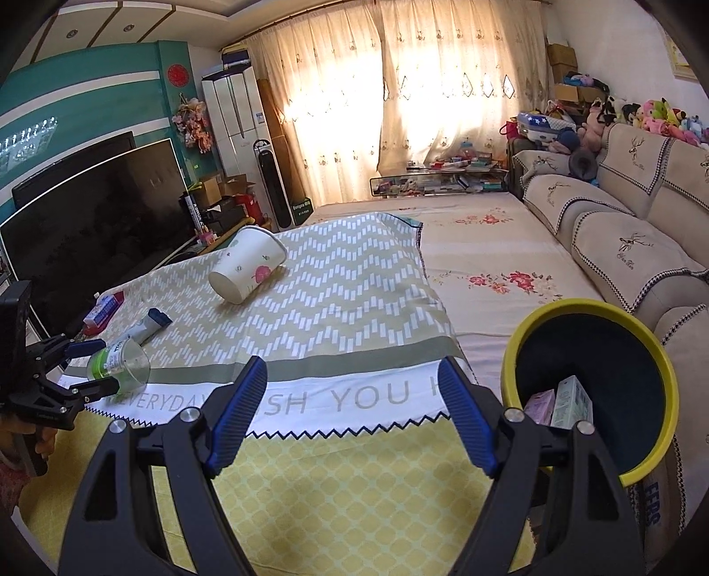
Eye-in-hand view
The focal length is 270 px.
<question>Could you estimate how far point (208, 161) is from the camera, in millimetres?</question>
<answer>2104 millimetres</answer>
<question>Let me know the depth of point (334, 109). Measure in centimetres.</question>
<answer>225.0 centimetres</answer>
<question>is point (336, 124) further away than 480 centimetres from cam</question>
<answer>No</answer>
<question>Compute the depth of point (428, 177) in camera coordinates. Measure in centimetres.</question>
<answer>225.2 centimetres</answer>
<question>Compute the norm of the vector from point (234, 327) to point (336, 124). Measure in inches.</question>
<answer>105.2 inches</answer>
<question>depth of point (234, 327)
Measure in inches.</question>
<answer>10.8 inches</answer>
